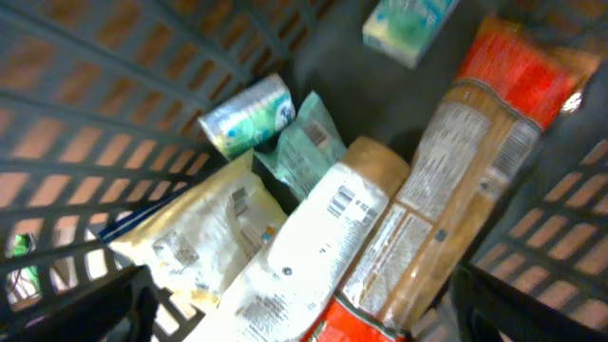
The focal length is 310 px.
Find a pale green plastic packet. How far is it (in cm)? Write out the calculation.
Location: (311, 147)
Edges: (277, 178), (331, 120)
Apparent size = √((331 − 277)² + (178 − 120)²) = 79 px
Actual size ≈ 6.7 cm
Depth = focal length × actual size ÷ apparent size = 310 × 6.7 ÷ 79 = 26.3 cm
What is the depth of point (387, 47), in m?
0.269
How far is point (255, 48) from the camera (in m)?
0.235
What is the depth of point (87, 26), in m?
0.138
